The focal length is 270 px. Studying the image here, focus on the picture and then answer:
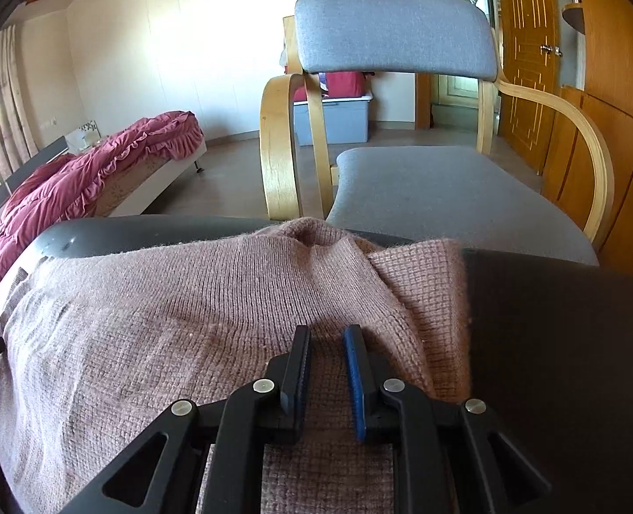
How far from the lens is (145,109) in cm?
204.3

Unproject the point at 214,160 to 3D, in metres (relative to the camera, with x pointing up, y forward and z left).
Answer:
(0.745, 1.878, 0.792)

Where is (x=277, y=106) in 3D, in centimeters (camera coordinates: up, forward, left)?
(15.2, 23.9, 4.1)

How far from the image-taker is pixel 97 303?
0.415ft

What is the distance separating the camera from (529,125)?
4.095ft

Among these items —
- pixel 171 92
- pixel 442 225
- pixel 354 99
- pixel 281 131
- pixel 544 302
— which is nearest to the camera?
pixel 544 302

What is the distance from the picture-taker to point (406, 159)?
1.514 feet

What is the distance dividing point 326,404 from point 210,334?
0.060m

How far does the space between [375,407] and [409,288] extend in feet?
0.198

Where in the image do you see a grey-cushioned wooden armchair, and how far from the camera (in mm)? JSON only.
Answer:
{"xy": [439, 183], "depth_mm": 382}

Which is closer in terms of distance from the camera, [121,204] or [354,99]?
[121,204]

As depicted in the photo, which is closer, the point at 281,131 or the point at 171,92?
the point at 281,131

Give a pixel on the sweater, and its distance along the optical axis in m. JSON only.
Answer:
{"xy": [176, 324], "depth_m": 0.115}

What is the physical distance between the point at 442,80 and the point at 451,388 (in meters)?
2.679

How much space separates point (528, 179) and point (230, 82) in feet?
7.634

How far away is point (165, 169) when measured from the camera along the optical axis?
1.310 m

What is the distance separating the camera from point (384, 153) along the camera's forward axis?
486mm

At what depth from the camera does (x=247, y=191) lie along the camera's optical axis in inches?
54.51

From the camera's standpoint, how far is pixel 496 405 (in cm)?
9.3
